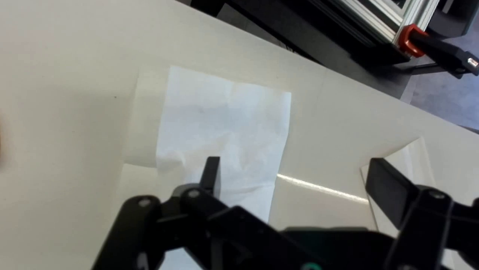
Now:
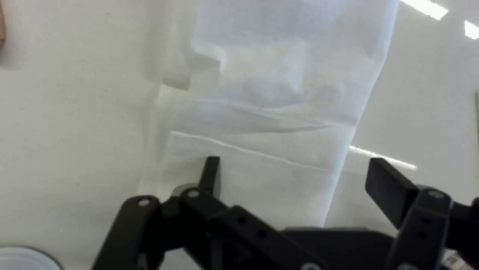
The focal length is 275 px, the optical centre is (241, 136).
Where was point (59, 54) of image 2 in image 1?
[36, 160]
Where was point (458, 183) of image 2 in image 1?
hidden
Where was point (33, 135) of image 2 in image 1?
[11, 218]
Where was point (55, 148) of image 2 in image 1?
[27, 226]
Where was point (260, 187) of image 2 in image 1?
hidden
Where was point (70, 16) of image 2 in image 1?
[46, 135]
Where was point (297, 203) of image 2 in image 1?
hidden
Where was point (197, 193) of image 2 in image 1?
on the gripper
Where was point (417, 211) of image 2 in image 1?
on the gripper
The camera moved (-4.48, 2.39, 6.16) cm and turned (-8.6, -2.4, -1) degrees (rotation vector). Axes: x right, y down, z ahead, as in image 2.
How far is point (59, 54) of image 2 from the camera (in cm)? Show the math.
In image 1: (36, 160)
Lens distortion: small
Without the rotation = (36, 160) rotated by (8.6, 2.4, 1) degrees = (54, 115)
Disparity in y = 115 - 54 = 61 px
Pixels from centre = 115 - 136 = -21 px
Depth = (focal length * move down - pixels from centre * move ahead) / disparity = (275 * 2.39 - (-21) * 6.16) / 61 = (657.25 - (-129.36)) / 61 = 786.61 / 61 = 12.9 cm
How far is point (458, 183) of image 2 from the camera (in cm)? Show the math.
In image 1: hidden, so can't triangulate
Estimated depth ≈ 21.6 cm
